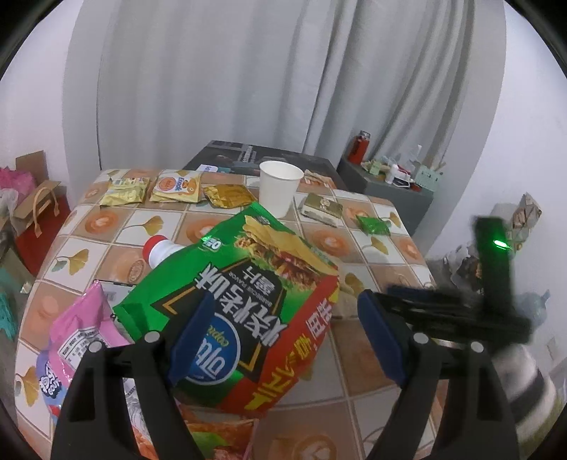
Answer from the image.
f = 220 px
the surface at (388, 150) z-depth (inches)	48
depth at the surface at (304, 335) (inches)	6
est. distance the surface at (448, 252) to the surface at (424, 173) (inches)	28
the surface at (448, 252) depth estimate (inches)	52
